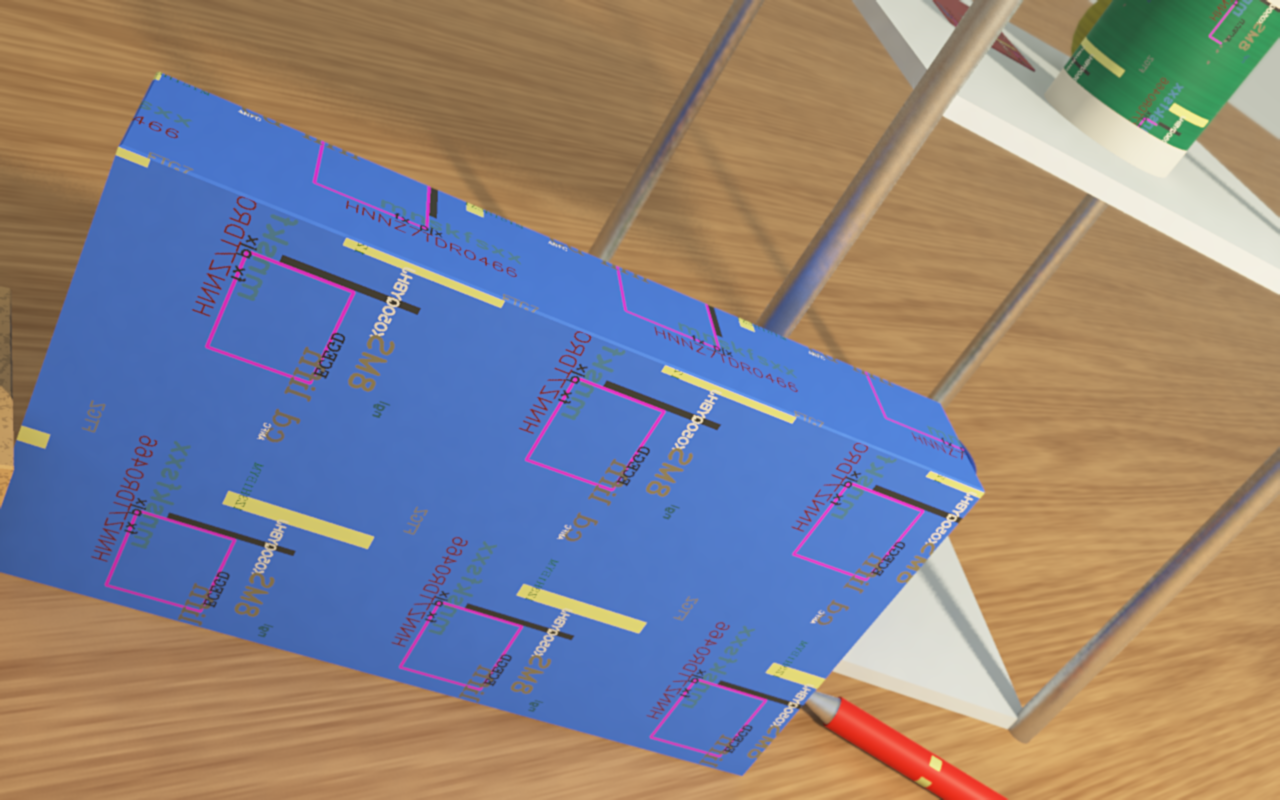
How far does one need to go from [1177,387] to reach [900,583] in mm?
1042

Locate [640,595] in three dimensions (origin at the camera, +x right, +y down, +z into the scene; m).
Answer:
(0.000, 0.078, 0.514)

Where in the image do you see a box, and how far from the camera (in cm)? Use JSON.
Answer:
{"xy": [457, 449], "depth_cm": 46.3}

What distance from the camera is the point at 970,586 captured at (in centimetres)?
83.9

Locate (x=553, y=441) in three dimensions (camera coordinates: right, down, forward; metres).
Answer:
(-0.031, 0.015, 0.465)

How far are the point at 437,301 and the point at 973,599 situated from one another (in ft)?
1.623

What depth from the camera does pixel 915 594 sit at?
77.6 centimetres

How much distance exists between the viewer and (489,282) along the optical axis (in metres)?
0.432

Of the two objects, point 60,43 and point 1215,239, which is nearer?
point 1215,239

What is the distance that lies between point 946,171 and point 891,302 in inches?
22.22

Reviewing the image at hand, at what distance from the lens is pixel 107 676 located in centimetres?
46.2

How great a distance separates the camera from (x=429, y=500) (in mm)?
475

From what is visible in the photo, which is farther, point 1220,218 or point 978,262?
point 978,262

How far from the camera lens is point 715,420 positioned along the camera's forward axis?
0.467m

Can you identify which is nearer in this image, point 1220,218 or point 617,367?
point 617,367

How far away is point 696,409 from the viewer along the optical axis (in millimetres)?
464

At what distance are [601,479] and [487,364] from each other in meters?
0.066

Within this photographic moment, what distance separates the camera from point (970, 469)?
511 millimetres
